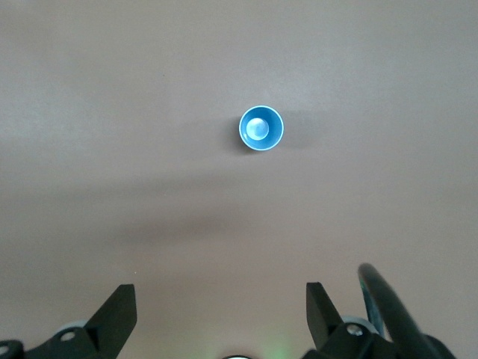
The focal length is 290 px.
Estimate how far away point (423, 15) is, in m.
0.574
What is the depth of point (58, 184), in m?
0.635
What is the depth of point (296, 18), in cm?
57.7
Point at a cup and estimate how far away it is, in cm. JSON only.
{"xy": [261, 127], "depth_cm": 60.2}
